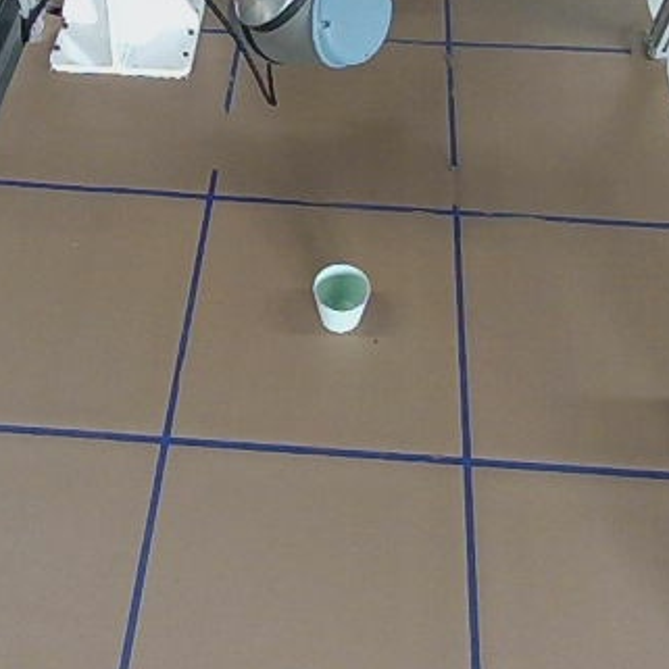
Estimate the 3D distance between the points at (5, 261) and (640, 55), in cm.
117.3
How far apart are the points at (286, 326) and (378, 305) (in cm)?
13.9
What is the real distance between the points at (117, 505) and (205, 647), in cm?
20.0
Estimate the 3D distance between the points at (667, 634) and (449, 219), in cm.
62.0
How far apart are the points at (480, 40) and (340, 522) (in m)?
0.93
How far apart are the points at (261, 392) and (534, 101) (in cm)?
73.0
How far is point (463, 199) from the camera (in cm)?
125.5
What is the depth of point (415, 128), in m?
1.34
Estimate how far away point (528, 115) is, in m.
1.36
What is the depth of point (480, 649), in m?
0.88
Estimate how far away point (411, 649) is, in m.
0.88
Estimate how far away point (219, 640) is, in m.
0.89
